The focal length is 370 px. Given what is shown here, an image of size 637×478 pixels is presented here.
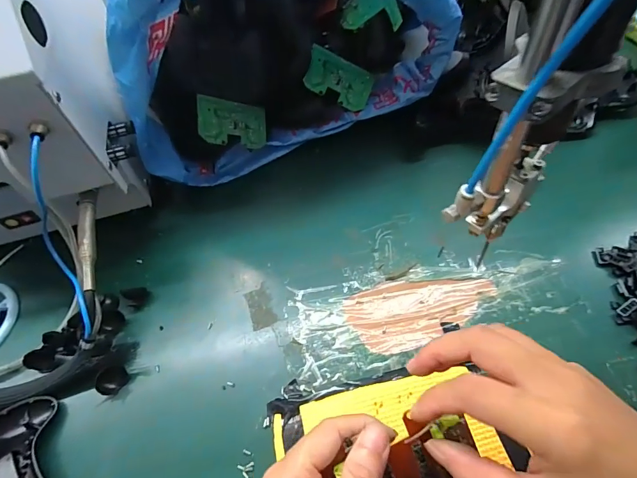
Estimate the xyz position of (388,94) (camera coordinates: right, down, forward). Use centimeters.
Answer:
(9.5, -19.6, 49.6)

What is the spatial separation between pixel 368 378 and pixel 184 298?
21.1cm

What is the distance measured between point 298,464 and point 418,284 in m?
0.237

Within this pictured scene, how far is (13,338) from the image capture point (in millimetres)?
400

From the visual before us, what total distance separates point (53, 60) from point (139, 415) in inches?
12.59

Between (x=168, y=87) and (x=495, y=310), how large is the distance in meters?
0.459

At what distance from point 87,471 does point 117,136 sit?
0.324 m

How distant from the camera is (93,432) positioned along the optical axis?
325 millimetres

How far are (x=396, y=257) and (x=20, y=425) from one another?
0.387m

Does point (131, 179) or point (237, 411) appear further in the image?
point (131, 179)

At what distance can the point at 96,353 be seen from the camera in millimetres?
340

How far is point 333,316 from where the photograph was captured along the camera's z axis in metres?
0.367

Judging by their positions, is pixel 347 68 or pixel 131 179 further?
pixel 347 68

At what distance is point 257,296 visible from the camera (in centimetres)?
38.5

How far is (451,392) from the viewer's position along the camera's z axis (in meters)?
0.178

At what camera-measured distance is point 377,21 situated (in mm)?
474

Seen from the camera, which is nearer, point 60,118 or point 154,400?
point 60,118

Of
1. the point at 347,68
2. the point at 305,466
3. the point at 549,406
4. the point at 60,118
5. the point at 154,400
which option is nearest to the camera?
the point at 549,406

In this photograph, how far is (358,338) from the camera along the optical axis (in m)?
0.351

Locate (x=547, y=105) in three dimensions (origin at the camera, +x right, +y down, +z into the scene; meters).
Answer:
(0.090, -0.052, 0.143)

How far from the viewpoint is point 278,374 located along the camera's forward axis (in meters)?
0.339

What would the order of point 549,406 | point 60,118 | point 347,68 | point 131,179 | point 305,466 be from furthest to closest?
point 347,68 > point 131,179 > point 60,118 > point 305,466 > point 549,406

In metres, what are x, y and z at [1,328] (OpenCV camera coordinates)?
(-0.338, 0.095, 0.390)
